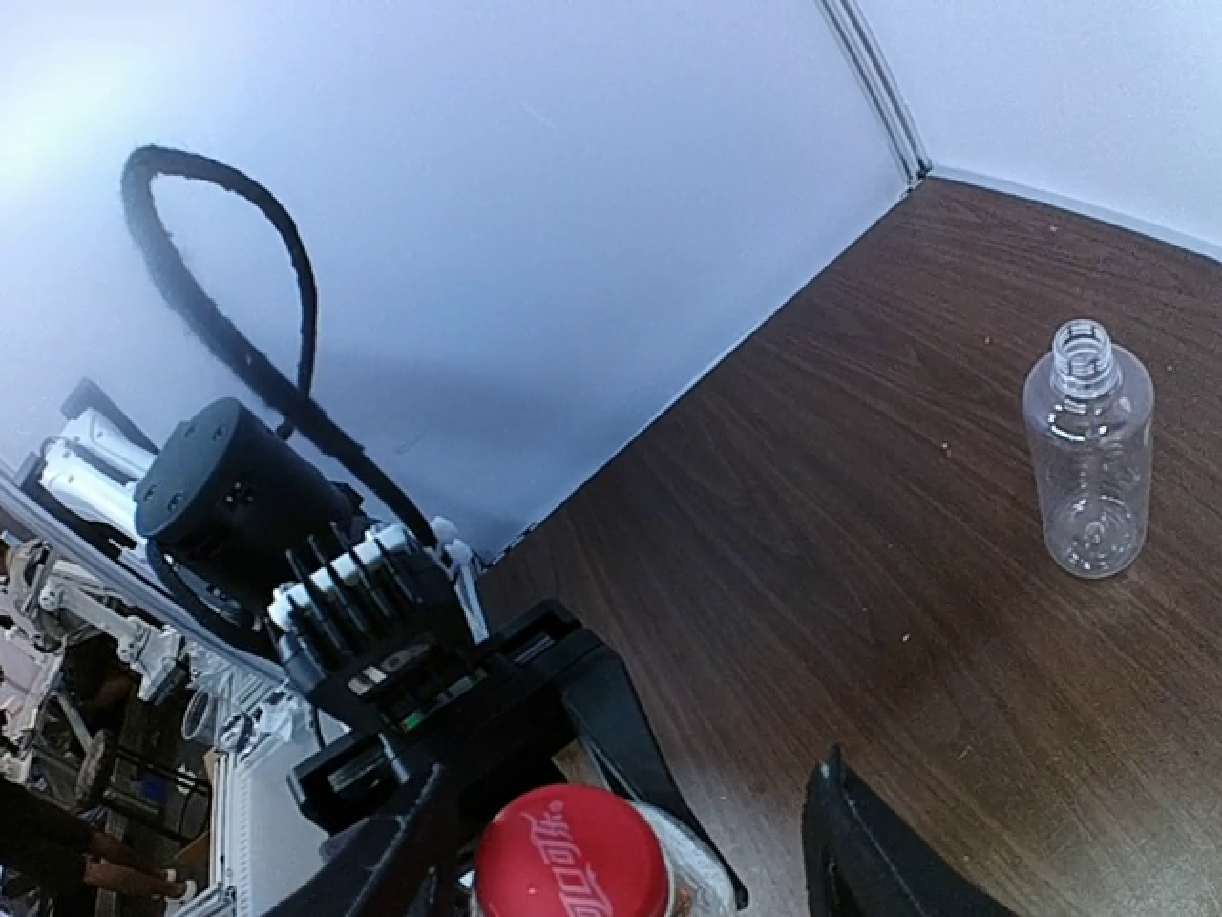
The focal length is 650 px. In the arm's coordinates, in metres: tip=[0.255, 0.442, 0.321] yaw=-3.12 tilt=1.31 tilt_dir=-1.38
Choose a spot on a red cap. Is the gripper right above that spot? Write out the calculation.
Red cap: at (566, 851)
Where the gripper would land: (631, 801)
Gap right in the image ~ -0.005 m
Gap up in the image ~ -0.009 m
Image right, in the arm's axes = (cos(yaw), sin(yaw)) = (cos(-3.12), sin(-3.12)) = (-1.000, -0.022)
Image up, in the arm's axes = (-sin(yaw), cos(yaw)) = (0.022, -1.000)
Move = gap right * image right + gap up * image up = -0.005 * (-1.000, -0.022) + (-0.009) * (0.022, -1.000) = (0.005, 0.009) m
Target = tip + move = (0.255, 0.442) + (0.005, 0.009) = (0.260, 0.451) m
Distance to move = sqrt(0.005**2 + 0.009**2) = 0.010 m
Lined up (within 0.02 m)? 0.010 < 0.02, so yes
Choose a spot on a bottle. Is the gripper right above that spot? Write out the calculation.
Bottle: at (1089, 396)
Where the gripper would land: (631, 801)
Gap right in the image ~ 0.150 m
Gap up in the image ~ 0.159 m
Image right, in the arm's axes = (cos(yaw), sin(yaw)) = (cos(-3.12), sin(-3.12)) = (-1.000, -0.022)
Image up, in the arm's axes = (-sin(yaw), cos(yaw)) = (0.022, -1.000)
Move = gap right * image right + gap up * image up = 0.150 * (-1.000, -0.022) + 0.159 * (0.022, -1.000) = (-0.147, -0.162) m
Target = tip + move = (0.255, 0.442) + (-0.147, -0.162) = (0.108, 0.280) m
Distance to move = sqrt((-0.147)**2 + (-0.162)**2) = 0.219 m
Lined up (within 0.02 m)? 0.219 >= 0.02, so no
